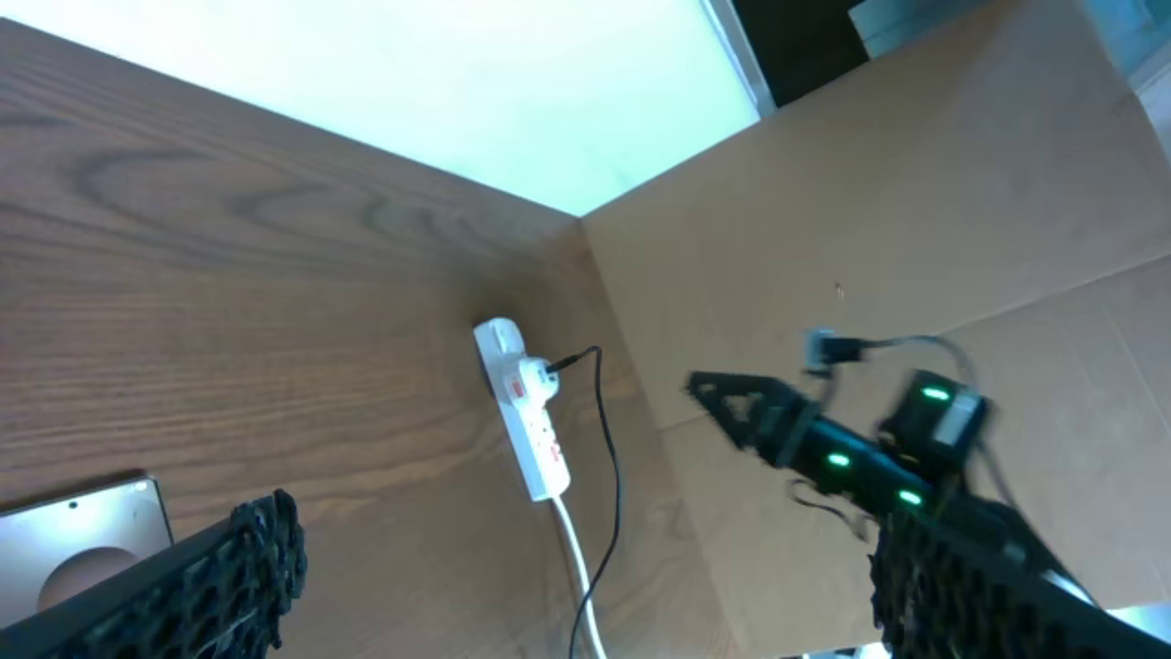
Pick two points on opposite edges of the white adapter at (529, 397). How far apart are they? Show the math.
True size ≈ 20.2 cm
Opposite edges: (501, 320), (563, 490)
Size in the image = √((563 − 501)² + (490 − 320)²) = 181 px
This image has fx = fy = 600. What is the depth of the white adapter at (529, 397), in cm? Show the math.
Depth = focal length × true size ÷ size in the image = 600 × 20.2 ÷ 181 = 67.0 cm
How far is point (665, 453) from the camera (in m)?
1.021
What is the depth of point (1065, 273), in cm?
76.4
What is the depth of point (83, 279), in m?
0.339
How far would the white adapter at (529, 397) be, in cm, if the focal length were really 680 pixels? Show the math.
Depth = focal length × true size ÷ size in the image = 680 × 20.2 ÷ 181 = 75.9 cm
